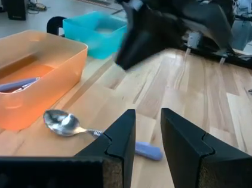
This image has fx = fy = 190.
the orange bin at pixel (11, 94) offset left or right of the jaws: 142 mm to the left
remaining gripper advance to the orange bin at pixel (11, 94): 96 mm
